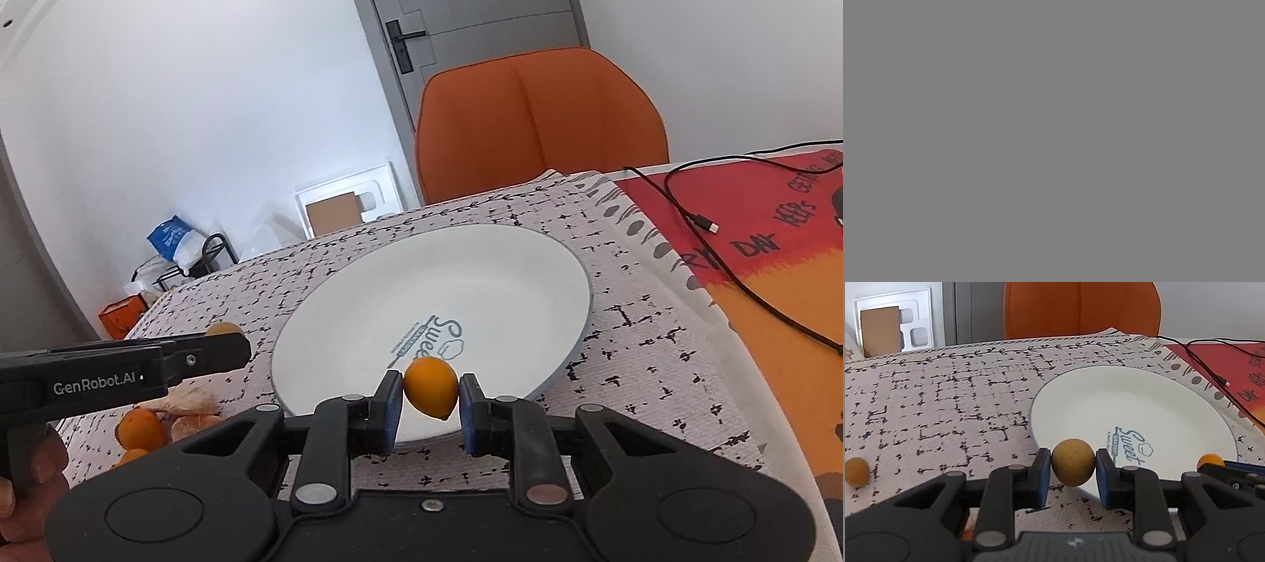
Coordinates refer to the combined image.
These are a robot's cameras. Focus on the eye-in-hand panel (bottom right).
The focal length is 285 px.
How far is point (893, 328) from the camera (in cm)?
130.9
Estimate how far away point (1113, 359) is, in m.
0.43
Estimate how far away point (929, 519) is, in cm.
6.2
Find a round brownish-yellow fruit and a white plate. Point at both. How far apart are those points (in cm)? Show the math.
Round brownish-yellow fruit: pixel (1073, 462), depth ≈ 13.5 cm
White plate: pixel (1116, 396), depth ≈ 33.0 cm
Offset across the image ≈ 5.5 cm
Depth offset = 33.0 - 13.5 = 19.5 cm
Distance = √(offset across the image² + depth offset²) = √(5.5² + 19.5²) = 20.3 cm
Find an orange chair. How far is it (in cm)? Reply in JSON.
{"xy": [1081, 285], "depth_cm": 75.6}
